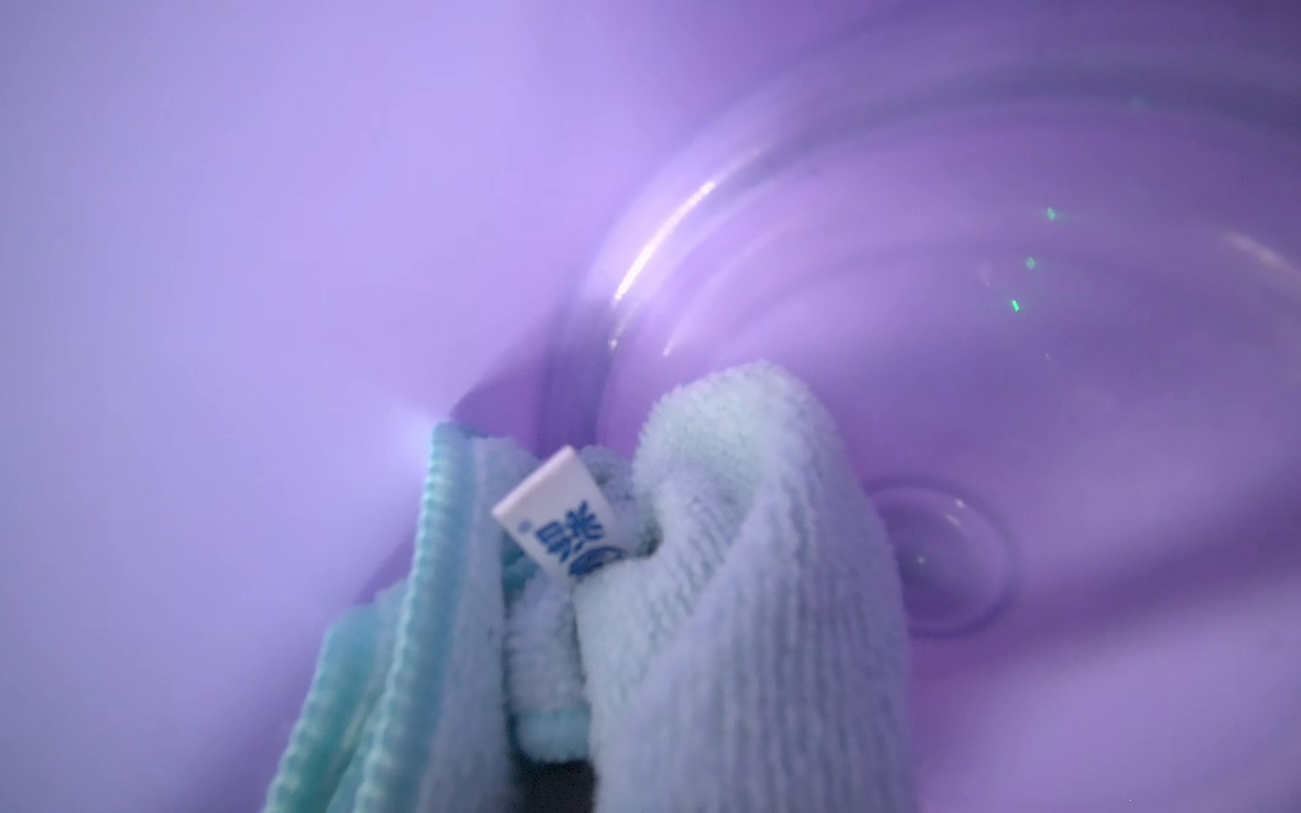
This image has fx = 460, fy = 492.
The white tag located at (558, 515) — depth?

About 7.5cm

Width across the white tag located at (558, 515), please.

About 2.0cm

